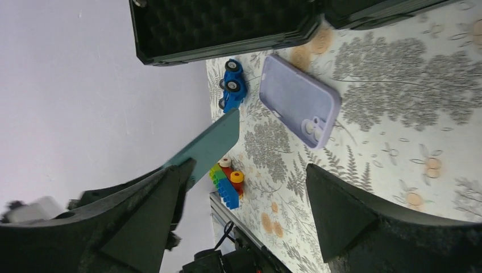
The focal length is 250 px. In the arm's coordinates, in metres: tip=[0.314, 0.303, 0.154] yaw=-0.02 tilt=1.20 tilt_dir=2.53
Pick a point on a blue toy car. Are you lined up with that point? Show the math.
Blue toy car: pixel (231, 83)
Going straight down, the gripper lands at: (401, 135)
Offset right in the image ≈ -0.281 m
Offset up in the image ≈ 0.018 m
Image right, in the arm's axes = (cos(yaw), sin(yaw)) = (cos(-0.02), sin(-0.02)) = (1.000, -0.020)
Image up, in the arm's axes = (-sin(yaw), cos(yaw)) = (0.020, 1.000)
Move = offset right · image right + offset up · image up = -0.281 · (1.000, -0.020) + 0.018 · (0.020, 1.000) = (-0.281, 0.024) m
Goal = tip + move = (0.314, 0.303) + (-0.281, 0.024) = (0.033, 0.327) m
Distance to move = √((-0.281)² + 0.024²) = 0.282 m
Lined up (within 0.02 m)? 0.282 ≥ 0.02, so no
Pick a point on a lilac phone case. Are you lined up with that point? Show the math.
Lilac phone case: pixel (302, 100)
Going straight down, the gripper lands at: (401, 135)
Offset right in the image ≈ -0.128 m
Offset up in the image ≈ 0.009 m
Image right, in the arm's axes = (cos(yaw), sin(yaw)) = (cos(-0.02), sin(-0.02)) = (1.000, -0.020)
Image up, in the arm's axes = (-sin(yaw), cos(yaw)) = (0.020, 1.000)
Move = offset right · image right + offset up · image up = -0.128 · (1.000, -0.020) + 0.009 · (0.020, 1.000) = (-0.128, 0.012) m
Goal = tip + move = (0.314, 0.303) + (-0.128, 0.012) = (0.186, 0.315) m
Distance to move = √((-0.128)² + 0.012²) = 0.129 m
Lined up (within 0.02 m)? 0.129 ≥ 0.02, so no
